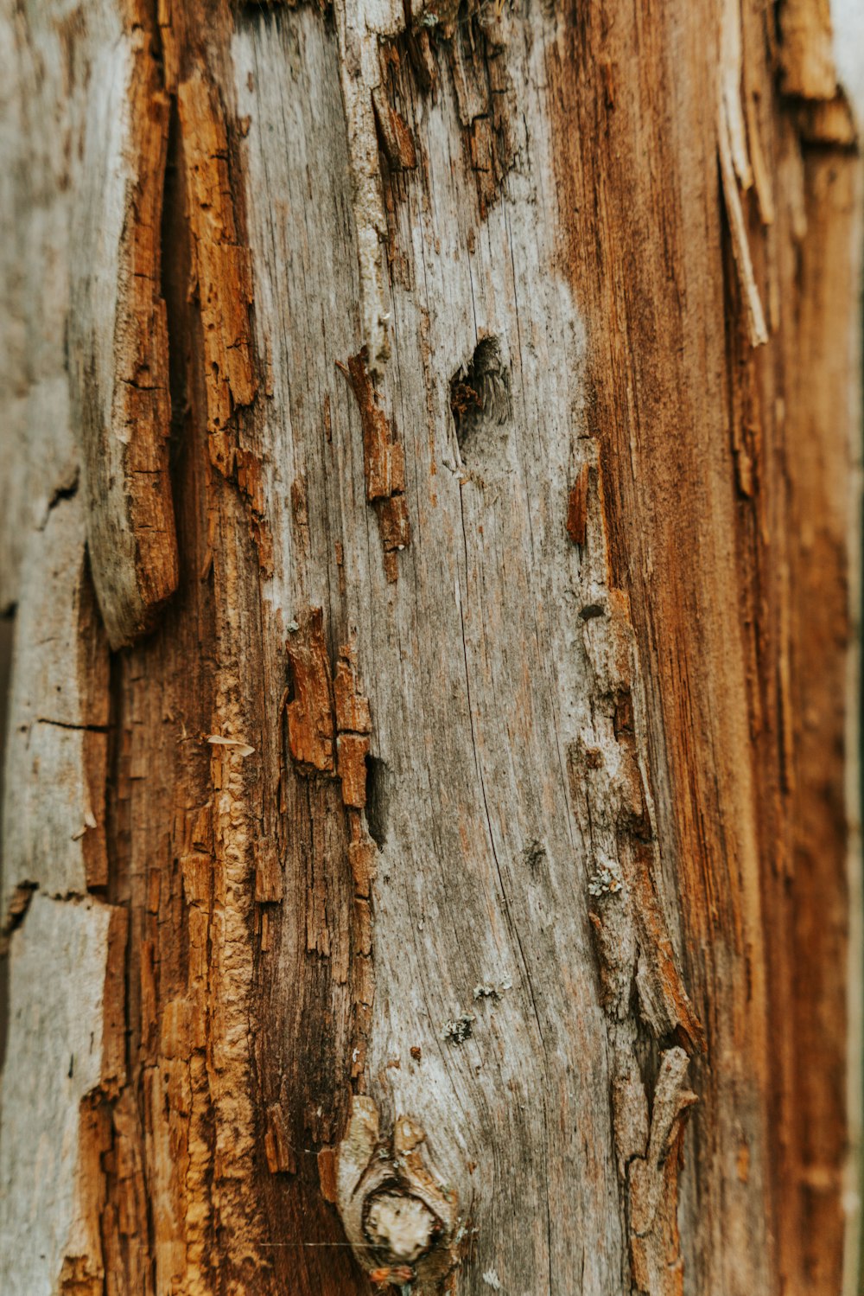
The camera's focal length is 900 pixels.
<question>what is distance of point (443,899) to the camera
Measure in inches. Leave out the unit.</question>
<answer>10</answer>
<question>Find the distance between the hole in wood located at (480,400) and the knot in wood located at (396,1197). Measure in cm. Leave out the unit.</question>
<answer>21</answer>
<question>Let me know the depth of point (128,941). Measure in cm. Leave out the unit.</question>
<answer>26</answer>
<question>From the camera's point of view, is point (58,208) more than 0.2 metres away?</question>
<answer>yep</answer>
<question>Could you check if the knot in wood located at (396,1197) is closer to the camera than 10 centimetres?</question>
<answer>nope</answer>
